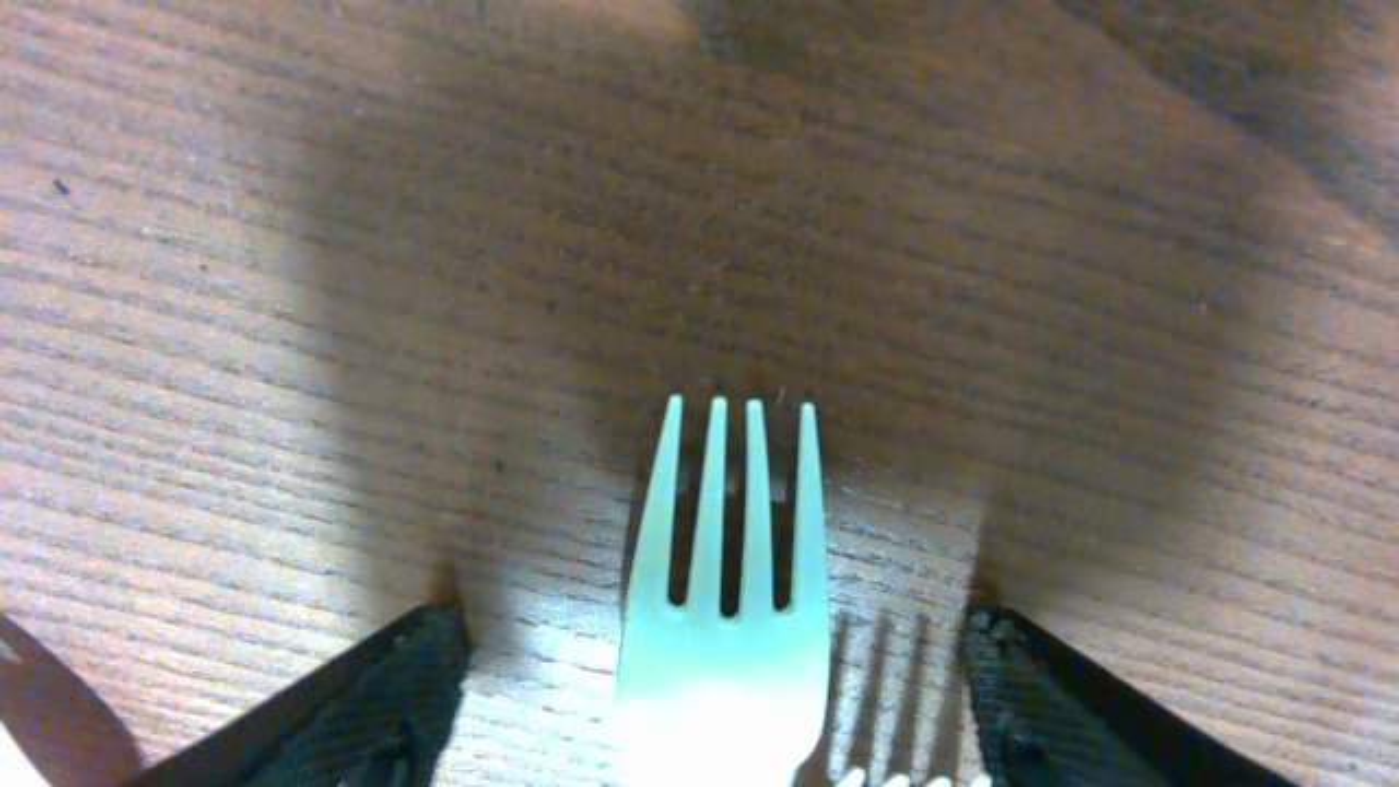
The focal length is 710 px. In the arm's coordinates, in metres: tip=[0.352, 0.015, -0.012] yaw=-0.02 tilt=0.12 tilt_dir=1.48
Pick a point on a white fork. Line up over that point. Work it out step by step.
White fork: pixel (722, 676)
Going straight down, the gripper lands at: (698, 646)
Offset right in the picture: about 0.003 m
Offset up in the picture: about 0.004 m
Picture right, in the arm's axes = (cos(yaw), sin(yaw)) = (cos(-0.02), sin(-0.02)) = (1.000, -0.020)
Picture up, in the arm's axes = (-sin(yaw), cos(yaw)) = (0.020, 1.000)
Move = offset right * picture right + offset up * picture up = 0.003 * (1.000, -0.020) + 0.004 * (0.020, 1.000) = (0.003, 0.004) m
New position = tip + move = (0.352, 0.015) + (0.003, 0.004) = (0.355, 0.019) m
Length of the move = sqrt(0.003^2 + 0.004^2) = 0.005 m
Already lined up (within 0.02 m)? 0.005 < 0.02, so yes
